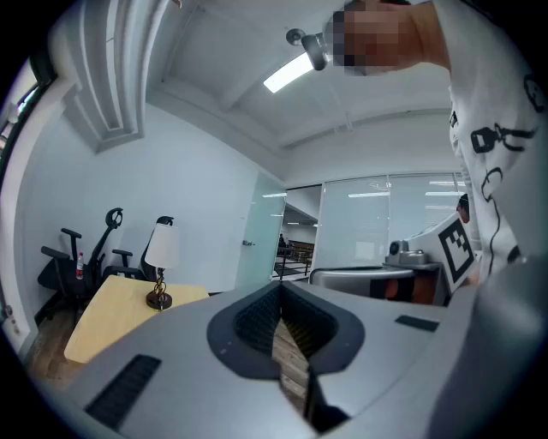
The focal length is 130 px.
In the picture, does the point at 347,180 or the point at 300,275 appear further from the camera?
the point at 300,275

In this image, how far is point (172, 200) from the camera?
53.96 inches

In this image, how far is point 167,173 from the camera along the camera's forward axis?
1301mm

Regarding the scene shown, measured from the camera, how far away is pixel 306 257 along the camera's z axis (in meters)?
3.797

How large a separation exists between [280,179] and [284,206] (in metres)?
0.628

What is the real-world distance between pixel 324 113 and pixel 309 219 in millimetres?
2842

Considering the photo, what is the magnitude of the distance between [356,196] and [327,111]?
167.5cm

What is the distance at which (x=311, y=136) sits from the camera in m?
2.591

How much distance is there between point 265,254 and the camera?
8.286 ft

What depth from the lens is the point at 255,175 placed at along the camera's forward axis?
2346 millimetres

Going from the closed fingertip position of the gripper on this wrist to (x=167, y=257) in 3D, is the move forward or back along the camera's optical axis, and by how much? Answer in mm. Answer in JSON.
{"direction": "forward", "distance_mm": 326}

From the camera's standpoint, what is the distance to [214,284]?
1.774m

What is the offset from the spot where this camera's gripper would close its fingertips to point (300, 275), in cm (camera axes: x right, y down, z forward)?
(78.2, 180.3, 393.8)

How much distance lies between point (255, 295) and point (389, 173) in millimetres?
2408

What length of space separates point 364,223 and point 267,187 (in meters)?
1.853

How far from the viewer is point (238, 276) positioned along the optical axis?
2.080 m

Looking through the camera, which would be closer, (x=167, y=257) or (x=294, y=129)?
(x=167, y=257)

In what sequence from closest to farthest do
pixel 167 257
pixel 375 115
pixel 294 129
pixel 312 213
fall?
1. pixel 167 257
2. pixel 375 115
3. pixel 294 129
4. pixel 312 213

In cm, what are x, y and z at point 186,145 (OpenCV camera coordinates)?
(-126.4, -103.5, 143.9)

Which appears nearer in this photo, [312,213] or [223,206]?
[223,206]

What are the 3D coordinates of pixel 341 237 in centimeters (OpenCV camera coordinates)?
(100.3, 27.4, 189.7)

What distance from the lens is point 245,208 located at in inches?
86.69

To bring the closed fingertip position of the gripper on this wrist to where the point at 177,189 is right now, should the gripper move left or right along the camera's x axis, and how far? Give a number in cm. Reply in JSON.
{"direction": "left", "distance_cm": 129.2}

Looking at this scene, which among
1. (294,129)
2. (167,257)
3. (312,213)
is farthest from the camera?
(312,213)

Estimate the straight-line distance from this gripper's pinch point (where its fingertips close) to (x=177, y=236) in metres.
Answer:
0.595

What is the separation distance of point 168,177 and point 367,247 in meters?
2.835

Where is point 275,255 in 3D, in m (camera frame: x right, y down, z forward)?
(-0.038, 0.785, 2.731)
